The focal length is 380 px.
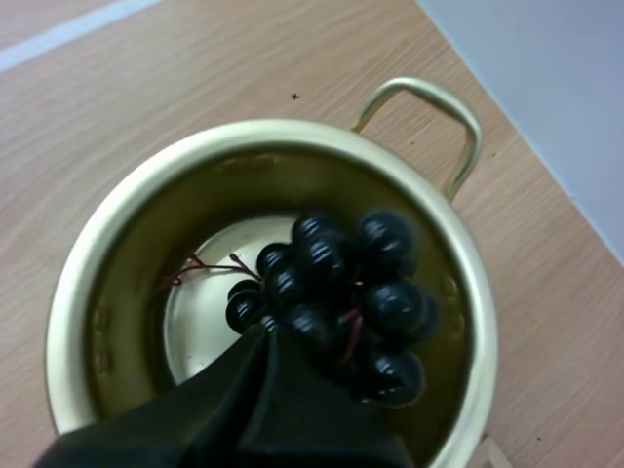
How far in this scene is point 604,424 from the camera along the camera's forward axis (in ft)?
0.728

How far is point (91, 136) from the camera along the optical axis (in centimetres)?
21.3

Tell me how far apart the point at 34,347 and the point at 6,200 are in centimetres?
7.9

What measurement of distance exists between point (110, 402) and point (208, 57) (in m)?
0.197

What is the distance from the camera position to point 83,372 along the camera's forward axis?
0.422ft

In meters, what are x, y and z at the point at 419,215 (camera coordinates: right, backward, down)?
(0.044, -0.161, -0.009)

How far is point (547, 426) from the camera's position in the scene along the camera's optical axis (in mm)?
217

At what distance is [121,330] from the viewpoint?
0.157 m

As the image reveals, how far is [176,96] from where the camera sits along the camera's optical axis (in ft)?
0.739

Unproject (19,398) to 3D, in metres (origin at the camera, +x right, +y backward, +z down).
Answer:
(-0.143, -0.182, 0.078)

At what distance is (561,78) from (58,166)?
1.092 feet

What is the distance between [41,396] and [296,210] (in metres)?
0.156

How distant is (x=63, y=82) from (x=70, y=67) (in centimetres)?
1.0

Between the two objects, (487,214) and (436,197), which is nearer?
(436,197)

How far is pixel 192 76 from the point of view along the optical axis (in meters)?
0.229

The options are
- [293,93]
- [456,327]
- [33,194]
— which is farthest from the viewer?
[293,93]

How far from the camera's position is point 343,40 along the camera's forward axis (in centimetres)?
25.0

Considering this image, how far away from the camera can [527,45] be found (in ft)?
0.889

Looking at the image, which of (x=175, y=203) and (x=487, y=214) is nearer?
(x=175, y=203)

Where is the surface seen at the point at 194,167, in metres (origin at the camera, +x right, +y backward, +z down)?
(-0.048, -0.151, -0.028)

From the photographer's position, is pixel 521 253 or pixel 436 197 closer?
pixel 436 197

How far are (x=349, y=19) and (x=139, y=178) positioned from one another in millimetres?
189

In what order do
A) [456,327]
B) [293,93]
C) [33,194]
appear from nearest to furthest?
[456,327] < [33,194] < [293,93]
